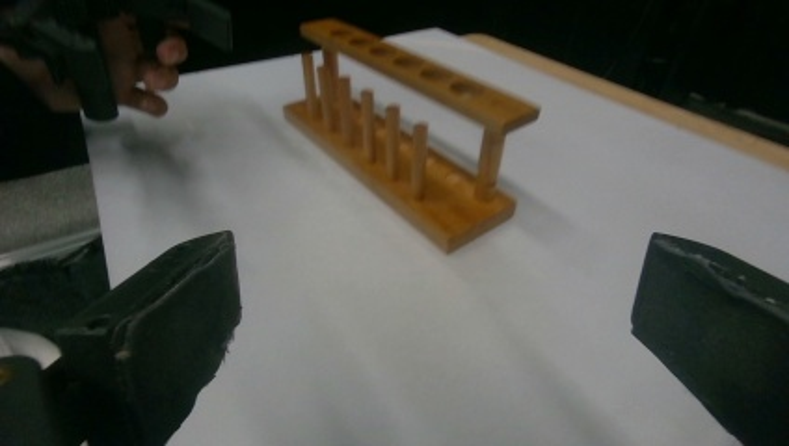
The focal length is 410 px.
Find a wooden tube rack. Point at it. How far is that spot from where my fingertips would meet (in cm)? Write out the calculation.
Where the fingertips would meet: at (425, 246), depth ≈ 11.2 cm
Wooden tube rack: at (451, 201), depth ≈ 28.6 cm
Forward = object depth - fingertip depth = 28.6 - 11.2 = 17.4 cm
Right of the fingertips ≈ 3.2 cm
Down from the fingertips ≈ -2.1 cm
Total distance = sqrt(forward^2 + right^2 + down^2) = sqrt(17.4^2 + 3.2^2 + (-2.1)^2) = 17.8 cm
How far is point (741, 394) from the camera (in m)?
0.064
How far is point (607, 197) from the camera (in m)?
0.317
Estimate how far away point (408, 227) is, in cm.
28.7
